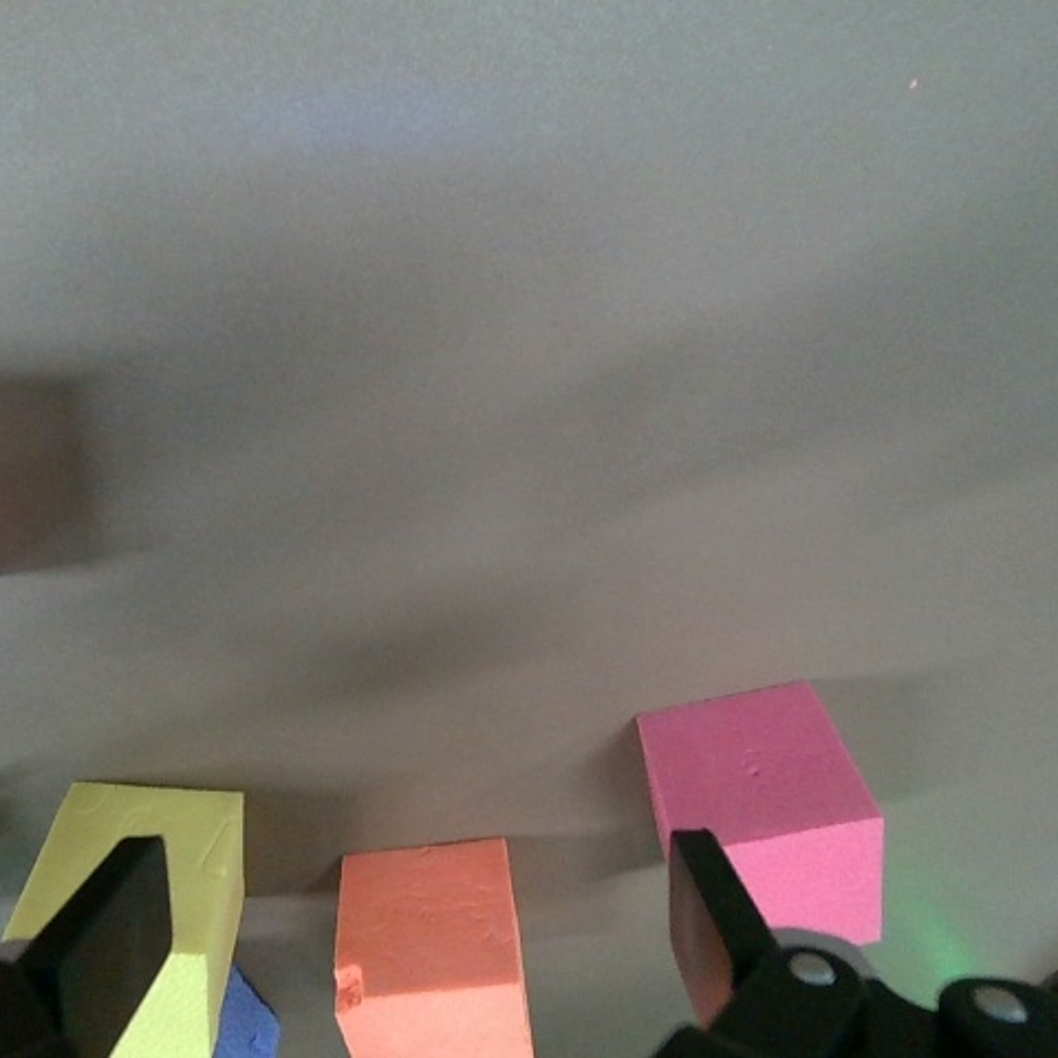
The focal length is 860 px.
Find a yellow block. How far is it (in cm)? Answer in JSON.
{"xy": [195, 821], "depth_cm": 29.1}
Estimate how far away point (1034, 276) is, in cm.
22.3
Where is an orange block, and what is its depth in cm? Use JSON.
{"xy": [430, 975], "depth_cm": 27.7}
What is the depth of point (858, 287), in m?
0.222
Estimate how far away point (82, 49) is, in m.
0.188
